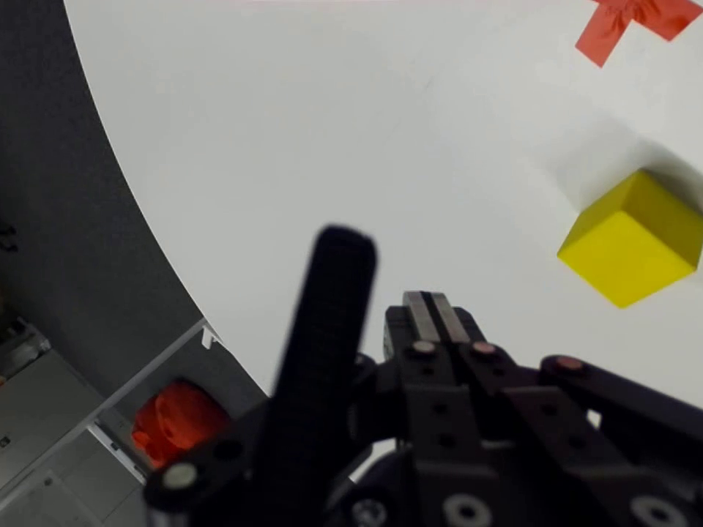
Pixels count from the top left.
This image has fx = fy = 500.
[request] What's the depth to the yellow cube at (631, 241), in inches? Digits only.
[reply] 10.8
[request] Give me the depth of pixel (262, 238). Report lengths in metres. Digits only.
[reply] 0.560
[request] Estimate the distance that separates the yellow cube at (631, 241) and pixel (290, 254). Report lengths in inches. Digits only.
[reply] 13.7
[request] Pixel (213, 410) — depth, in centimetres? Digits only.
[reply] 346.9
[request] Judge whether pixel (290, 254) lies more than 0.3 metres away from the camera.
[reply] yes
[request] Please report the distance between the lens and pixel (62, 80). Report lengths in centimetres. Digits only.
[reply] 206.5
